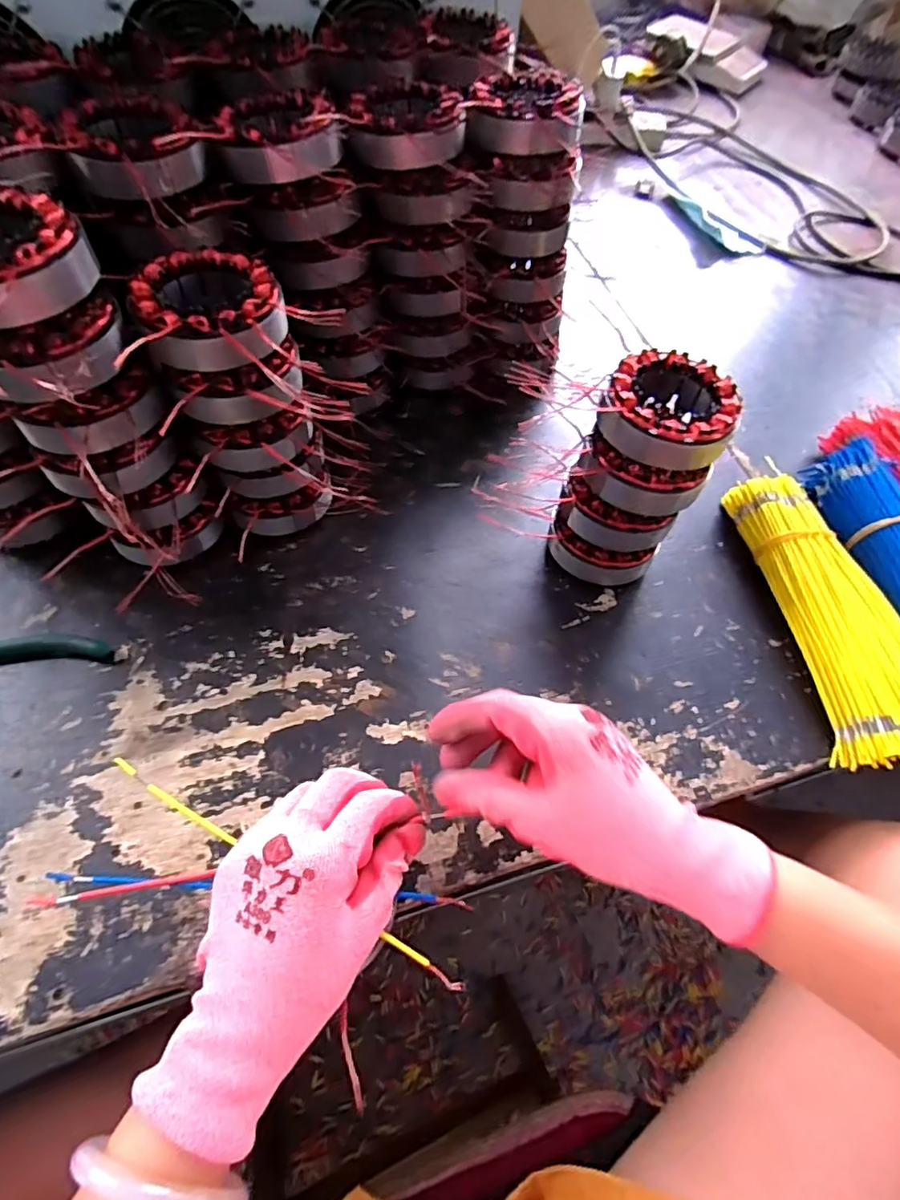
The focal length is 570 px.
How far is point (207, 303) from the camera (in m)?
0.33
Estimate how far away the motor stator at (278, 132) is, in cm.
39.6
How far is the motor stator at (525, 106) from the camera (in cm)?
44.1
